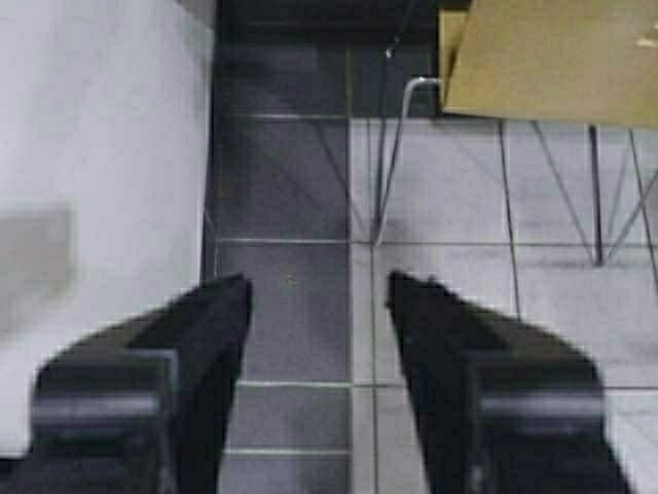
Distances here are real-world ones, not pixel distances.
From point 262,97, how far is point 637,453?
39.17 inches

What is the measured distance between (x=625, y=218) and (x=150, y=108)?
0.95 meters

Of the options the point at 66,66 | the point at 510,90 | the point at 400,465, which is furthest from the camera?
the point at 400,465

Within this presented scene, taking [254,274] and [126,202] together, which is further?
[254,274]

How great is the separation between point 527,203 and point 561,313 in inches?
8.94

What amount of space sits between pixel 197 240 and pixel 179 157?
168 millimetres

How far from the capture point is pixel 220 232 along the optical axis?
1.33m

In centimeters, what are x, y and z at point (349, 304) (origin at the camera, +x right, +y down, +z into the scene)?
(3.5, 7.2, 129.7)

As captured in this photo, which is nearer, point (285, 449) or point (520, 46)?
point (520, 46)

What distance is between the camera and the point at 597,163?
1374 millimetres

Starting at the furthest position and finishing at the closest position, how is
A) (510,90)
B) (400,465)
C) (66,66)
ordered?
(400,465) → (510,90) → (66,66)

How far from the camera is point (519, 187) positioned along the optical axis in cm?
136.0

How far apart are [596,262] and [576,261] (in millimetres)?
40

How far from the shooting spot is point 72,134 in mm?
596

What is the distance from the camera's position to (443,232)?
133.7 centimetres

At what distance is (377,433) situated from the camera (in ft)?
4.07

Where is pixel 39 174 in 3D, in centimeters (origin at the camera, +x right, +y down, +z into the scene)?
(-22.5, -7.1, 52.7)

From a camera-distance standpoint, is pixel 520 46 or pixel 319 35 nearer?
pixel 520 46

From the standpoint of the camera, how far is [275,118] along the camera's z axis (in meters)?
1.40

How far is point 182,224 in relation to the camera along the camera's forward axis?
1070mm

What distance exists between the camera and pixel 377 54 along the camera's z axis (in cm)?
143.4

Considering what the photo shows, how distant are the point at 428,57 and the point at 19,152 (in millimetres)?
1095

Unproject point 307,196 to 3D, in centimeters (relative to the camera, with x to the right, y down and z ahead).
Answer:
(-4.5, -14.0, 135.4)
